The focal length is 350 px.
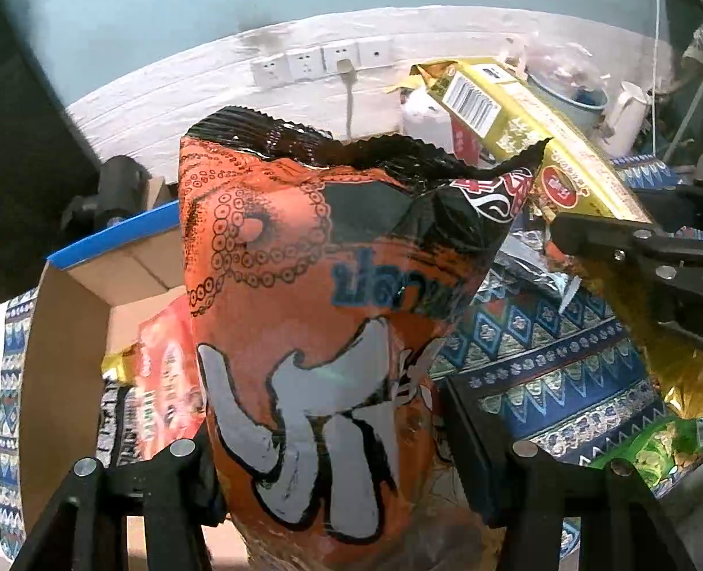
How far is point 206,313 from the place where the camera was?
0.071 meters

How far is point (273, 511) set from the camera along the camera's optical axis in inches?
2.60

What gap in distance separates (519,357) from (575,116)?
0.730 m

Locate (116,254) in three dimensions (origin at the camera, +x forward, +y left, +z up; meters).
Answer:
(0.285, 0.227, 0.030)

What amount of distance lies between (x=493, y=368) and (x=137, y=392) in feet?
0.964

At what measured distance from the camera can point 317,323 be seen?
6.6 cm

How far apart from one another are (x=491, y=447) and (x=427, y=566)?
0.131 ft

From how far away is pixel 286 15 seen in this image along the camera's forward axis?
603 millimetres

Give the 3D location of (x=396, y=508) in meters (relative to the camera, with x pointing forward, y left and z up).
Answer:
(0.070, -0.010, -0.052)

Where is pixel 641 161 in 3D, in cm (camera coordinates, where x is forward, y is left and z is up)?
(38.2, -45.1, 19.3)

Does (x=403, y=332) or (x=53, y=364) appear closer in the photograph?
(x=403, y=332)

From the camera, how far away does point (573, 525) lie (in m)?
0.193

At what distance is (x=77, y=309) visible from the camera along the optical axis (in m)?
0.292

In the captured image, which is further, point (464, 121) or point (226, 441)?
point (464, 121)

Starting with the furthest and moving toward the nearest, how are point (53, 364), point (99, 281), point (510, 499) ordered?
point (99, 281)
point (53, 364)
point (510, 499)

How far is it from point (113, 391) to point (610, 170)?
0.375m

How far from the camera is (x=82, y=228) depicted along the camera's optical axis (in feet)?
2.280

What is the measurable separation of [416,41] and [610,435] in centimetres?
88.4

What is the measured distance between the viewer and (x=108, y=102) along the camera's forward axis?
646mm

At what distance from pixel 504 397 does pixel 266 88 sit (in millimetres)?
835

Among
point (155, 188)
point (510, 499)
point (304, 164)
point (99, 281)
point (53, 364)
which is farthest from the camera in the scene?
point (155, 188)

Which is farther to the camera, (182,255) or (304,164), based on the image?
(182,255)

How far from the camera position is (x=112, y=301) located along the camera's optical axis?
1.125ft
